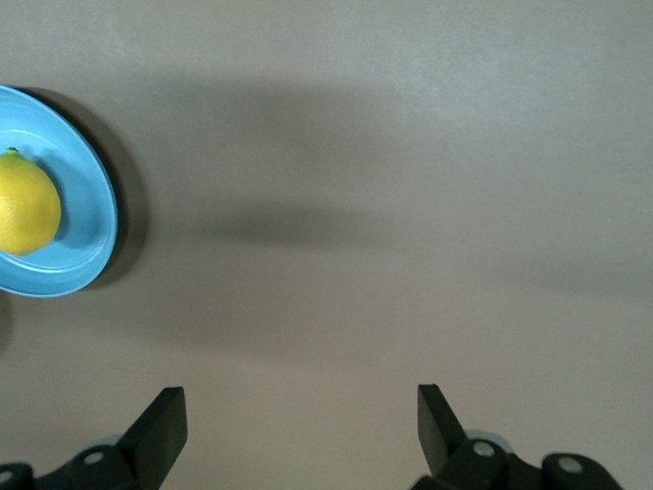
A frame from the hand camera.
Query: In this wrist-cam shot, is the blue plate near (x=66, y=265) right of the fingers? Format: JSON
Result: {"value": false}
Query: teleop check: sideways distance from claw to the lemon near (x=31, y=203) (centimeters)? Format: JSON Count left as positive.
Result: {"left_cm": 23.7}
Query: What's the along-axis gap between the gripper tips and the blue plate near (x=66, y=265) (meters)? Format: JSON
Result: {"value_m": 0.231}
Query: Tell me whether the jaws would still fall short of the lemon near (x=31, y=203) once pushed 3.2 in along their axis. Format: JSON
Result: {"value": true}
